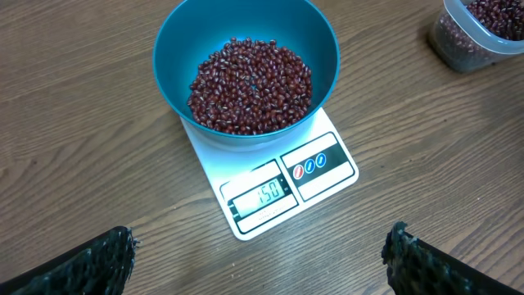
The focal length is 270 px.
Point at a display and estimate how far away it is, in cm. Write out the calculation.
Position in the image: (268, 192)
Edges: (236, 209), (281, 186)
Size in pixels = √((281 - 236)² + (209 - 186)²) = 51 px
Physical size ≈ 5.4 cm
Depth = focal length × physical size / size in pixels = 270 × 5.4 / 51 = 28.6 cm
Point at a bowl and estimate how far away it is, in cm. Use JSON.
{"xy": [205, 21], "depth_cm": 28.3}
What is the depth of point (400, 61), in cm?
36.6
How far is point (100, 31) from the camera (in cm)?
37.3
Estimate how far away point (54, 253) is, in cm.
27.6
